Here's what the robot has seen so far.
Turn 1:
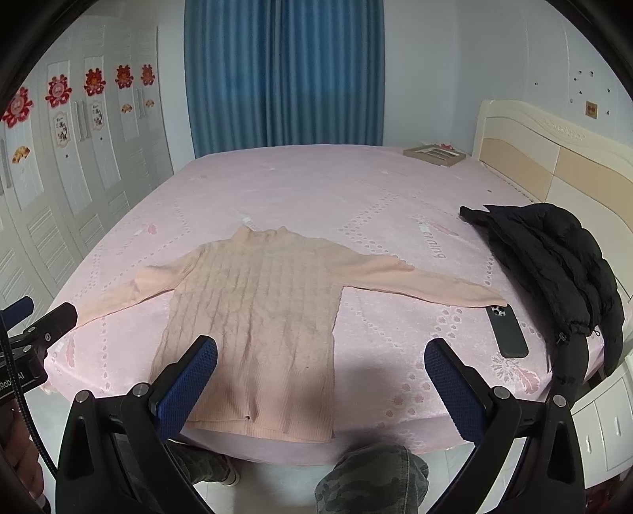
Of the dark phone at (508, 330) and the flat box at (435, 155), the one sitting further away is the flat box.
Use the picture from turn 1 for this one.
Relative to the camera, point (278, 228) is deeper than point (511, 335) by 0.323 m.
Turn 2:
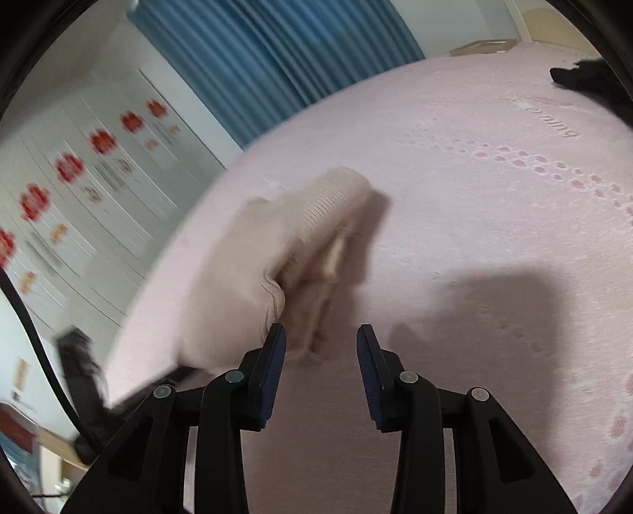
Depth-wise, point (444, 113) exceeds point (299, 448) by 0.203 m.
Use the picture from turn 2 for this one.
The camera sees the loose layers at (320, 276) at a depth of 0.216 m.
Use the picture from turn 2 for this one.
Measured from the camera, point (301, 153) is 0.576 m away.
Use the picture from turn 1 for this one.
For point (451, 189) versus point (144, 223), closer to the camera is point (144, 223).
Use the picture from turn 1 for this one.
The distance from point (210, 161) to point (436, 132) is 2.087 m.
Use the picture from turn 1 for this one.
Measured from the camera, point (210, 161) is 1.428 m away.
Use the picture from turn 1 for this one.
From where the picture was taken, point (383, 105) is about 1.849 m away.
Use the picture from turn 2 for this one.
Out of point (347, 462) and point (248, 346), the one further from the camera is point (248, 346).
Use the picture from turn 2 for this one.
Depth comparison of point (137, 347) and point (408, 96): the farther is point (408, 96).
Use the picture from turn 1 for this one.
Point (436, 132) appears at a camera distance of 1.977 m.
